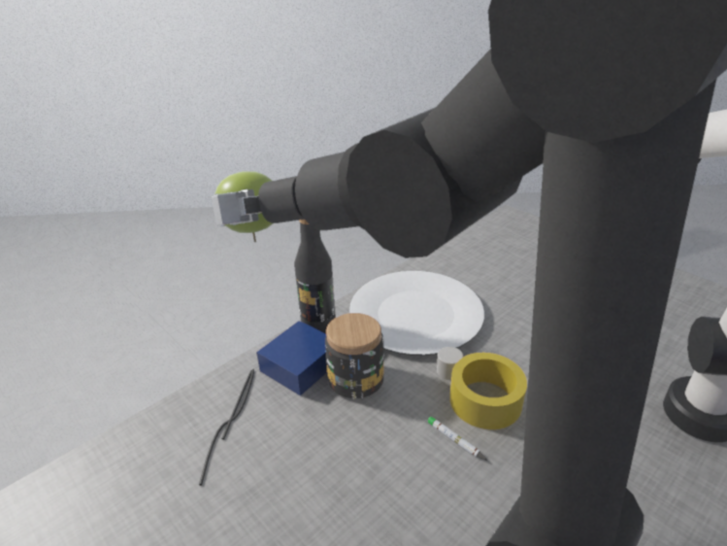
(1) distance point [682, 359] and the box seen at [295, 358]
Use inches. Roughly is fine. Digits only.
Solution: 24
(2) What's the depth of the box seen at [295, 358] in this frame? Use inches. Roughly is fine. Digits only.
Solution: 31
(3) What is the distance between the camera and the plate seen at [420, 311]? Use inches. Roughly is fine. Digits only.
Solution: 37
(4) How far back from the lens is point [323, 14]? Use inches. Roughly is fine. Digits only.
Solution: 104
